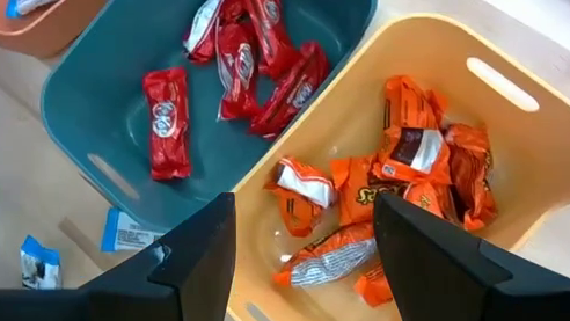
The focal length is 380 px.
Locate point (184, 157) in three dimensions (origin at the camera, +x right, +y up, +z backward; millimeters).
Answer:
(-76, 3, -283)

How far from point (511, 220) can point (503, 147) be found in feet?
0.155

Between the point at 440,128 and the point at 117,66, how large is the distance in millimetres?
237

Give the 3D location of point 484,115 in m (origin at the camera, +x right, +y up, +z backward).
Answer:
(0.130, 0.029, -0.244)

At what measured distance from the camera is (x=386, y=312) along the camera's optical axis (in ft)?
0.847

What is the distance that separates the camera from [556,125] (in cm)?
20.5

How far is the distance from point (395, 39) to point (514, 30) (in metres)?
0.121

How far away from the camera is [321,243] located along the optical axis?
0.844 feet

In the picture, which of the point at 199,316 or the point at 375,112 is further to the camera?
the point at 375,112

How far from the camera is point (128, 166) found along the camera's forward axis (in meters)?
0.271

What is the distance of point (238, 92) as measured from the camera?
27.4cm

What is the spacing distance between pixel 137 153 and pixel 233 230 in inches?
9.05

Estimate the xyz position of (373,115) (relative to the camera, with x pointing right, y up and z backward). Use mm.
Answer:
(66, 34, -279)

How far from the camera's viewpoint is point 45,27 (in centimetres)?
28.8

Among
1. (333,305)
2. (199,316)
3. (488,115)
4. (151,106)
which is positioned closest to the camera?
(199,316)

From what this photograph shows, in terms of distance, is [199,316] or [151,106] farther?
[151,106]

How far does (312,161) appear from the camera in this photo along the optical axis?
0.893 feet

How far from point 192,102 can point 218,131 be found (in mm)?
33

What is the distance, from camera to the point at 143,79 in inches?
11.73

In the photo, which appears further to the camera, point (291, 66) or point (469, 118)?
point (291, 66)

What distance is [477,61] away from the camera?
0.712 feet

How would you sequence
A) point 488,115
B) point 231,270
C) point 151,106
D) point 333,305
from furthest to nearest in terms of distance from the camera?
point 151,106
point 333,305
point 488,115
point 231,270

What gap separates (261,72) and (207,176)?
0.091 m
